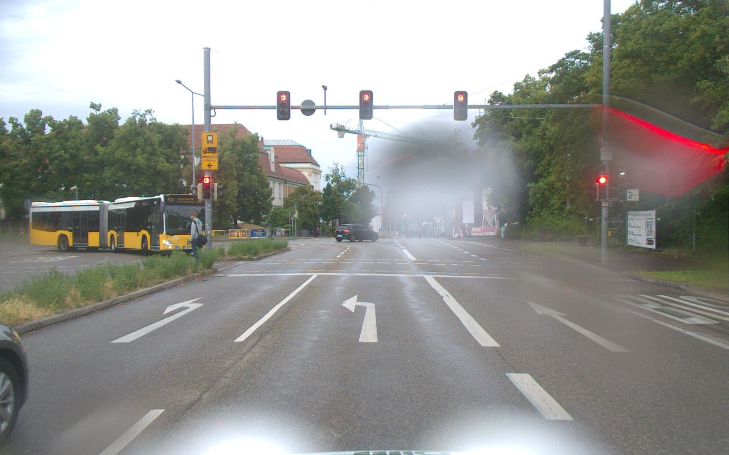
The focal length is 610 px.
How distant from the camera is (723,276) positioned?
16.7 meters

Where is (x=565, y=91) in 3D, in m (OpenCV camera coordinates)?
(10.18, -6.55, 31.91)

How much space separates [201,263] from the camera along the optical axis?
17.9m

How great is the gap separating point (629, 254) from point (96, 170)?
216 ft

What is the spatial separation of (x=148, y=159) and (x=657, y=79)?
55.0m

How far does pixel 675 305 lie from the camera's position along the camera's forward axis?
481 inches

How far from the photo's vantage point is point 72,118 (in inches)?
2696

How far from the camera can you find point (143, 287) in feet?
46.5

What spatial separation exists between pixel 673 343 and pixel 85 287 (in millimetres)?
10237

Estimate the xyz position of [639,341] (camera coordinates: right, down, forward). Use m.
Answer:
(3.64, 1.52, 8.32)

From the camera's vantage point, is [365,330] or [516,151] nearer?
[365,330]

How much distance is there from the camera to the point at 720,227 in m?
23.5

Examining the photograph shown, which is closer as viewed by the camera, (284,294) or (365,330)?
(365,330)

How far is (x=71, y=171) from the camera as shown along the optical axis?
6754 centimetres

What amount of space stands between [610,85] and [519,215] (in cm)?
3591

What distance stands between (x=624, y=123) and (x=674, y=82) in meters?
2.89

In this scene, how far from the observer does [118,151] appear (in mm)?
65404

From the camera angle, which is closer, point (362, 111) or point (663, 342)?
point (663, 342)

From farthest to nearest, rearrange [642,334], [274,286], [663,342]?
[274,286], [642,334], [663,342]

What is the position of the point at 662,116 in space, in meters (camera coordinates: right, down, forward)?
(11.00, -3.85, 23.08)

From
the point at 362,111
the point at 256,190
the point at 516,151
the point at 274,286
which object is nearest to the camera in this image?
the point at 274,286

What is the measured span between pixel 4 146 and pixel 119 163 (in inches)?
532

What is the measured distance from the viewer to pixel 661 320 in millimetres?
10361
